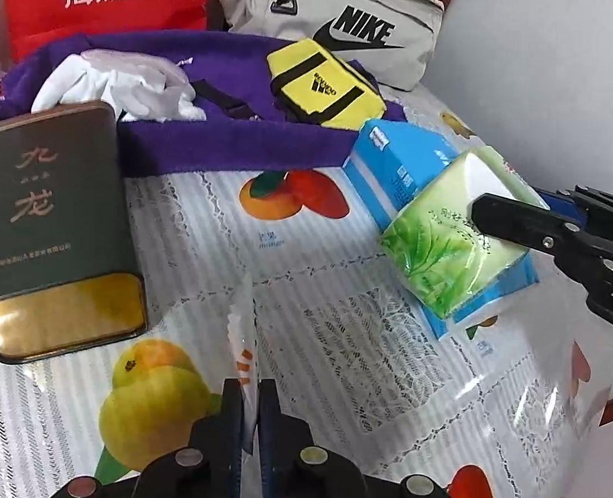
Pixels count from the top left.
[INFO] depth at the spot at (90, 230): 10.4 centimetres
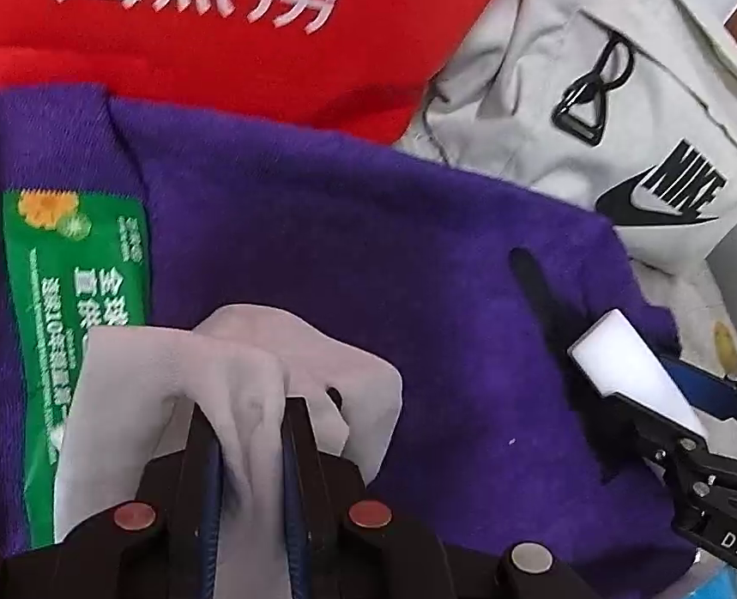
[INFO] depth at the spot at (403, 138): 30.1 centimetres
